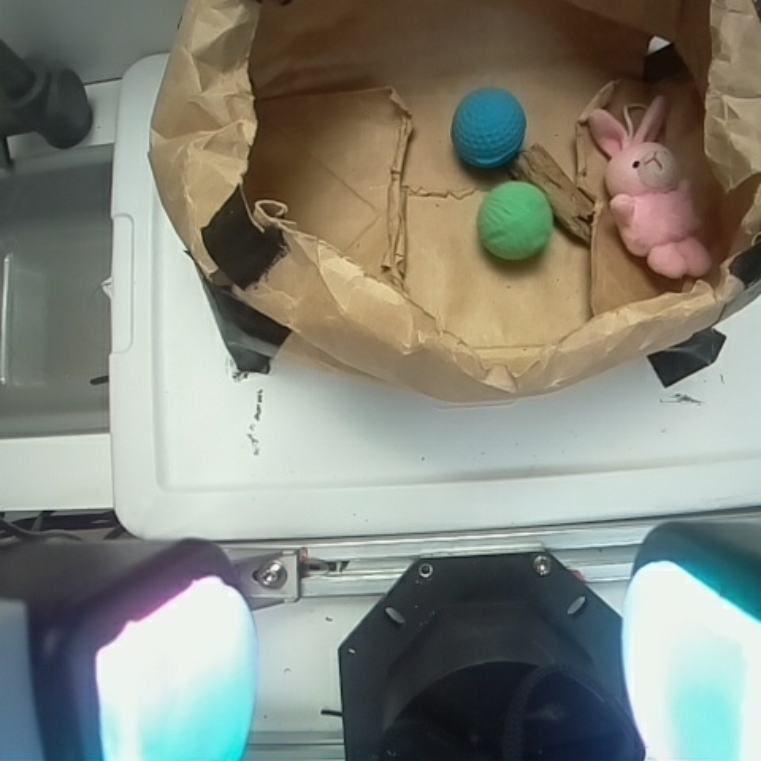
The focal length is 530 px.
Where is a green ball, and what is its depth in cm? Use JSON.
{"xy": [514, 219], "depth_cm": 27.1}
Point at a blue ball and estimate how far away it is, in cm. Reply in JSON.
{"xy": [490, 127], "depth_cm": 26.2}
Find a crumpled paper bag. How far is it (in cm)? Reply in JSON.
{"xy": [413, 341], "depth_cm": 16.9}
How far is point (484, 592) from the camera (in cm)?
24.9
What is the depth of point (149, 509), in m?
0.287
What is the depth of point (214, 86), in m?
0.198
